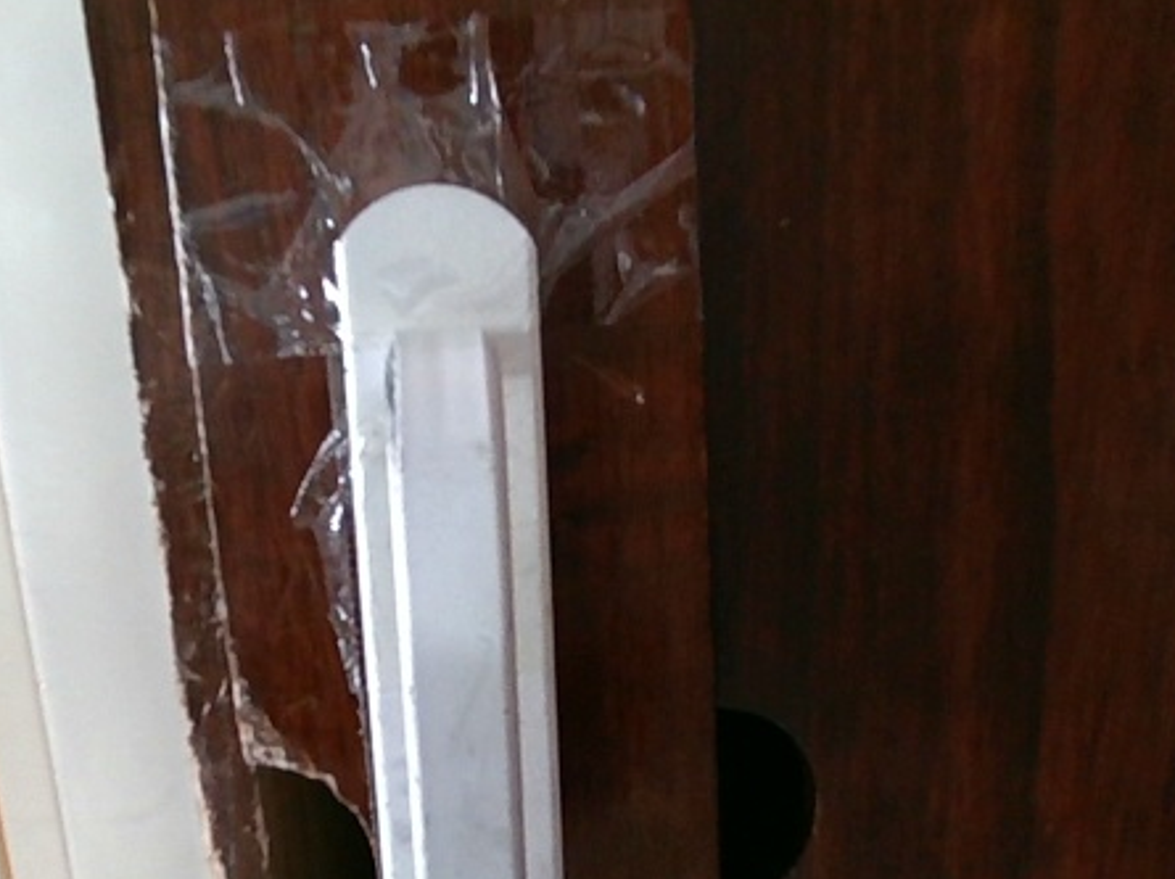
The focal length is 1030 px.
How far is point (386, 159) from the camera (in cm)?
15.6
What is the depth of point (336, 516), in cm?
16.9
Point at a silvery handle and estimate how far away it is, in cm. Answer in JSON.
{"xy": [455, 595], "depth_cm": 14.3}
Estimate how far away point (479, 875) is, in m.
0.146
